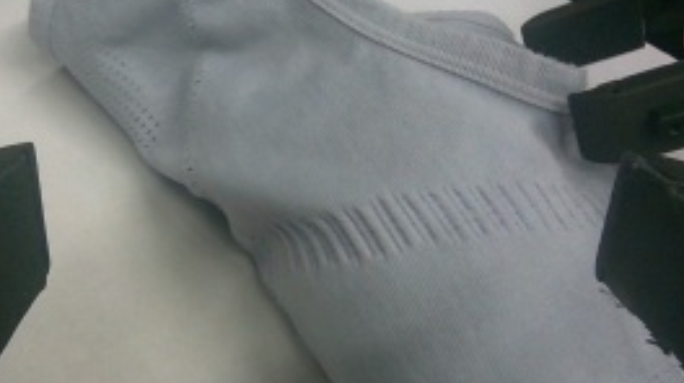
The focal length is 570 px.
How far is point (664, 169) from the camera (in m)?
0.078
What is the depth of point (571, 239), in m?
0.156
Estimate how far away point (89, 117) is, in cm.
23.2
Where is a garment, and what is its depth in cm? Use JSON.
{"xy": [343, 133], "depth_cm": 17.0}
